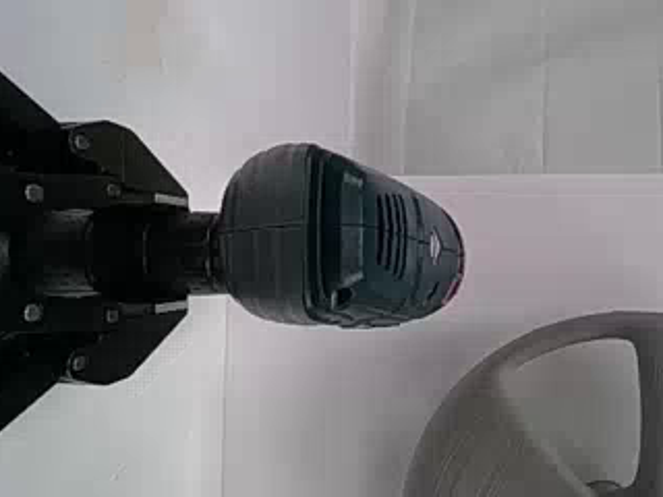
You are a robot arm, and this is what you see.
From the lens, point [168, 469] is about 30.1 centimeters away.
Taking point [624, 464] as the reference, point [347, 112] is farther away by 61.7 centimeters.
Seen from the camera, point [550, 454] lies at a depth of 25.0 centimeters.
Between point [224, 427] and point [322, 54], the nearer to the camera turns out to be point [224, 427].
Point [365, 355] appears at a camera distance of 35.4 centimeters.
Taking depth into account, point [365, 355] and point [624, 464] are 20.8 centimeters apart.
